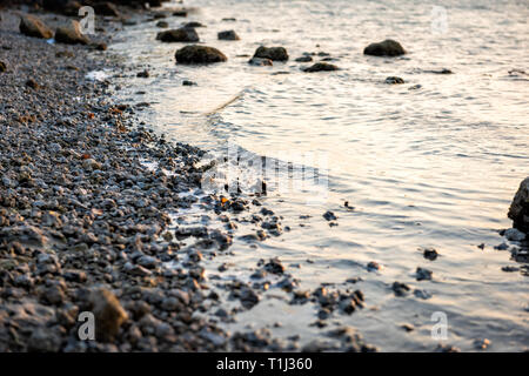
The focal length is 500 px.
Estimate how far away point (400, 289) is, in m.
5.797
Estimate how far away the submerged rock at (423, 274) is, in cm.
608.2
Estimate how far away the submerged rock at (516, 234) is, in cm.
690.6
